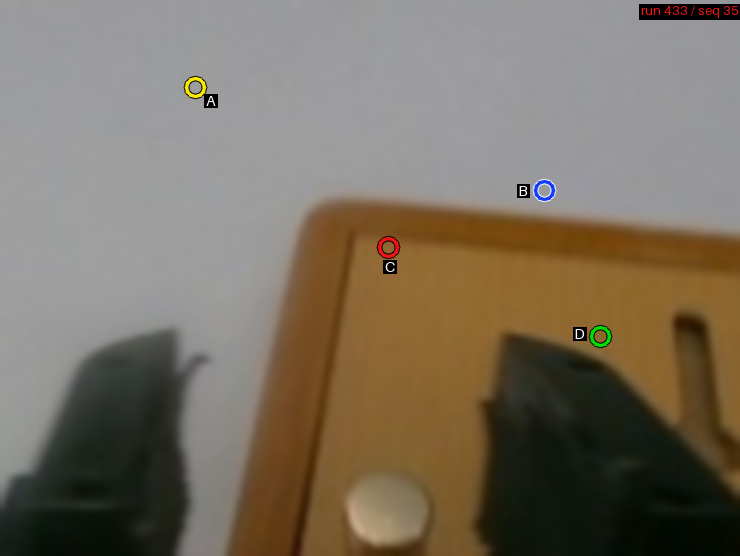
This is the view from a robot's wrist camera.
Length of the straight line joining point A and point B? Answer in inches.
3.2 inches.
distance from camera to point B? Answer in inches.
8.5 inches.
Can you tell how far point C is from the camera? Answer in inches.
6.7 inches.
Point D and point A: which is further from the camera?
Point A.
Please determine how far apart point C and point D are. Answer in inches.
1.4 inches.
